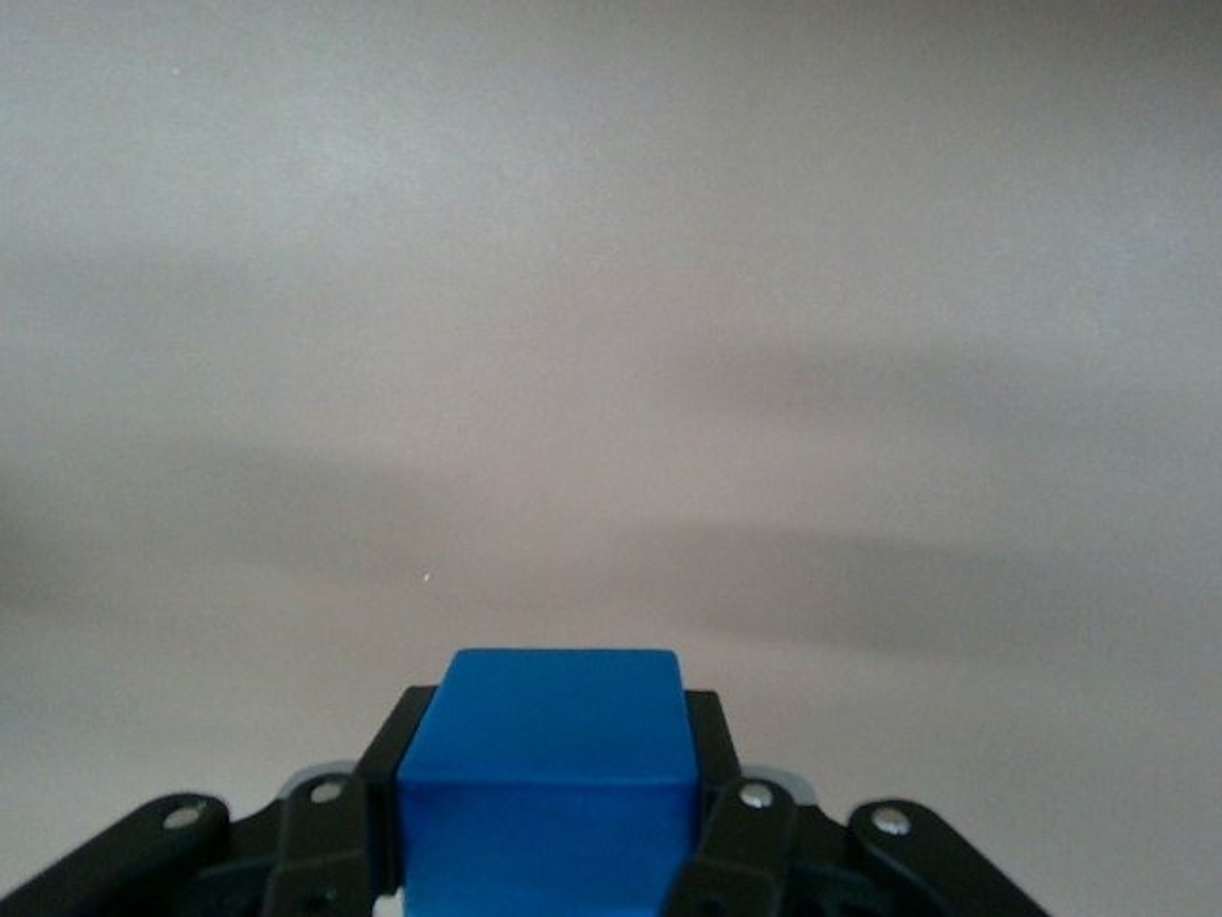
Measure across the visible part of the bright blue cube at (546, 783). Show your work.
Physical size: about 4.8 cm
Endpoints: (398, 783), (697, 783)
Size in pixels = 697 - 398 = 299 px
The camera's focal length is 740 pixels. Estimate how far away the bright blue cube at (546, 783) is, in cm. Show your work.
Distance = focal length * physical size / size in pixels = 740 * 4.8 / 299 = 11.9 cm
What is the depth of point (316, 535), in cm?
36.6
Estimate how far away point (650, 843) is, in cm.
11.9
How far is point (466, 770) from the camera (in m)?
0.12
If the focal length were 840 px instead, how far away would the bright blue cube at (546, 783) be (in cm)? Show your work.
Distance = focal length * physical size / size in pixels = 840 * 4.8 / 299 = 13.5 cm
